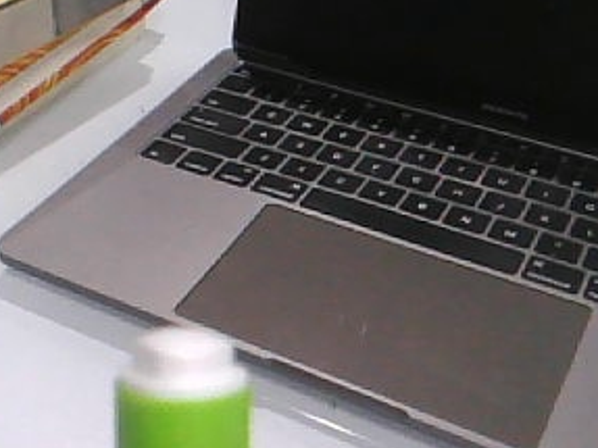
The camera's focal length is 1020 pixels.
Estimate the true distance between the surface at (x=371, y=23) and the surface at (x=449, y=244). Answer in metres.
approximately 0.146m
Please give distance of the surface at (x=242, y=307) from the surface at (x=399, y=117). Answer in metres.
approximately 0.165m
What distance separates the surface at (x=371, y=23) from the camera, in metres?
approximately 0.529m
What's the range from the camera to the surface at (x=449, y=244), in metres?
approximately 0.435m
